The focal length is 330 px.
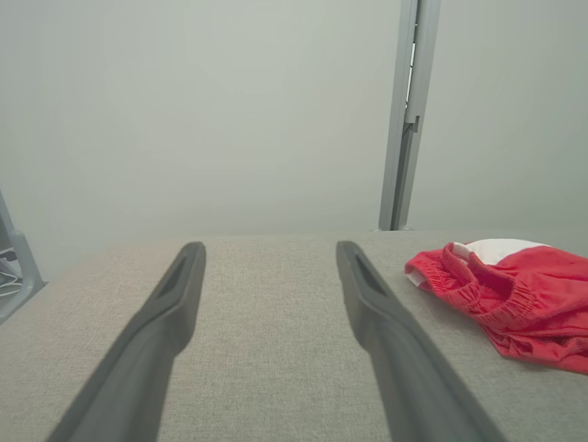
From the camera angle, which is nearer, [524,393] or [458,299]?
[524,393]

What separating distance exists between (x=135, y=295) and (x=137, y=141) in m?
0.473

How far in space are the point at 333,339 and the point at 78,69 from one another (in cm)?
72.6

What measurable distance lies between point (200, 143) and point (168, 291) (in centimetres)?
69.4

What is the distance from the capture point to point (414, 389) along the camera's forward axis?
61mm

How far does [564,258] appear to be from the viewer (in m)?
0.331

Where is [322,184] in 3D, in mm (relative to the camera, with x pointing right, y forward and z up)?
(65, 775, 85)

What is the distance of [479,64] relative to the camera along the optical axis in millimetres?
669

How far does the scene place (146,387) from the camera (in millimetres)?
61

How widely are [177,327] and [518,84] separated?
2.763ft

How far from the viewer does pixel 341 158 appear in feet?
2.459

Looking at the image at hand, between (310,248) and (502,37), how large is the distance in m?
0.591

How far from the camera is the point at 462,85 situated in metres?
0.689

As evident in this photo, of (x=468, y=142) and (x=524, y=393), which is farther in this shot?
(x=468, y=142)

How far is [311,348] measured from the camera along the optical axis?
288mm

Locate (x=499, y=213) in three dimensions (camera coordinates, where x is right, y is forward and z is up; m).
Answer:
(0.494, 0.816, 0.017)

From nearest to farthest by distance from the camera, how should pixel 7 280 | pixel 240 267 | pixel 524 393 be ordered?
pixel 524 393, pixel 240 267, pixel 7 280

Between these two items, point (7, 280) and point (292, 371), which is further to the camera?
point (7, 280)

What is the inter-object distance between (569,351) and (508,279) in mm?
65

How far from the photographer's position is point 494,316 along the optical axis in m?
0.278

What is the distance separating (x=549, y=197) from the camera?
79.5cm

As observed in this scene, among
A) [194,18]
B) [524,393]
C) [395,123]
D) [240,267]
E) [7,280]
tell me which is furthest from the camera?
[7,280]

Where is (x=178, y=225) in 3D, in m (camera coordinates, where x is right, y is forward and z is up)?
(-0.291, 0.817, -0.012)
